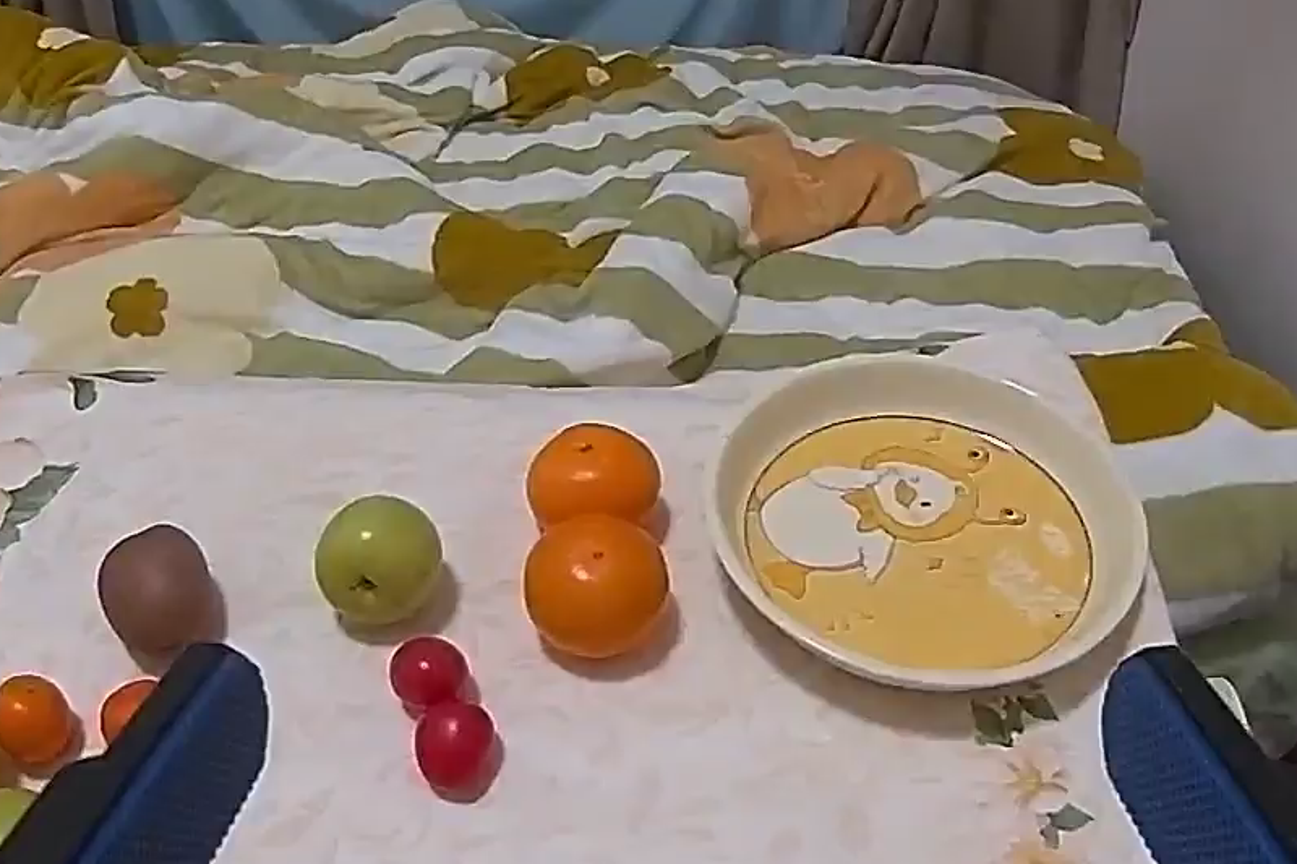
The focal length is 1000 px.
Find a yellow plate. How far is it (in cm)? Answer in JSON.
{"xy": [923, 524], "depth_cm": 45.1}
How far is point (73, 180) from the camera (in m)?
0.95
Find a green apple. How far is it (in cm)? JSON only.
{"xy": [373, 553], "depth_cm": 38.3}
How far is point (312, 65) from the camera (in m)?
1.31
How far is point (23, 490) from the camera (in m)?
0.46
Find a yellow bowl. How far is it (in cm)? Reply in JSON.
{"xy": [887, 384], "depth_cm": 50.3}
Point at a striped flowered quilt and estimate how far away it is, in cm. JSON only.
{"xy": [436, 195], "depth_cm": 98.9}
